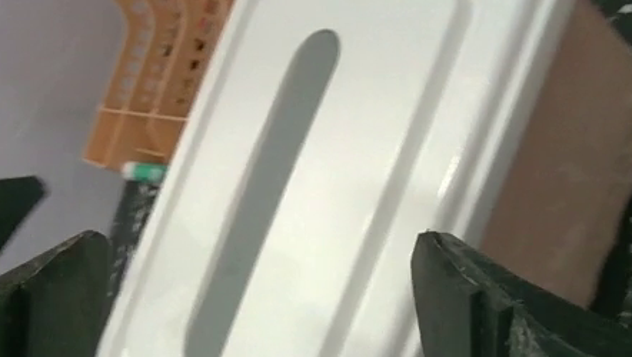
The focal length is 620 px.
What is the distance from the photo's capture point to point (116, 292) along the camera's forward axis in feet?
2.451

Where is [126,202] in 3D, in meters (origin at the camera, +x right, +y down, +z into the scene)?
(-0.247, 0.031, 0.801)

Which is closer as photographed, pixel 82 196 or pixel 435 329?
pixel 435 329

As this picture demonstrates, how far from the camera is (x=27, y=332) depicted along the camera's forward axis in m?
0.098

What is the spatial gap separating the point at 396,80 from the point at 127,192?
62.8 centimetres

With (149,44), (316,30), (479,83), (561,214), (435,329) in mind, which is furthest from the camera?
(149,44)

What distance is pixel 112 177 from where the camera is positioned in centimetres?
84.0

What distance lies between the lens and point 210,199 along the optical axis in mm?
322

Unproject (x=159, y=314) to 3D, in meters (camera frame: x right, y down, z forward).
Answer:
(-0.083, 0.072, 0.327)

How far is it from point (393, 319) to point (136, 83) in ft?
1.714

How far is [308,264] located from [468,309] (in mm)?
146

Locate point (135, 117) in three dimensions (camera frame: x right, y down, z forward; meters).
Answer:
(-0.190, -0.064, 0.643)

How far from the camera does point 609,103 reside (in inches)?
10.98

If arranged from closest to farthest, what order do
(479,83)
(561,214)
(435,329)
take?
(435,329) < (479,83) < (561,214)

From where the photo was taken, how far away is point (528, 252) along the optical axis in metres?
0.261

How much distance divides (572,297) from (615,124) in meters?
0.084

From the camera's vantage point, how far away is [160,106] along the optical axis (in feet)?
1.912

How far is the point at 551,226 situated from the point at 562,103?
0.175ft

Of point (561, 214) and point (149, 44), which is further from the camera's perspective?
point (149, 44)

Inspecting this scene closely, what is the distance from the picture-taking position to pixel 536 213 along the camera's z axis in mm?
259

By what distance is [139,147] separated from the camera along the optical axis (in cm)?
65.1

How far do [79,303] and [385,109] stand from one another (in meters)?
0.149

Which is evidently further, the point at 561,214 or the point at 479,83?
the point at 561,214
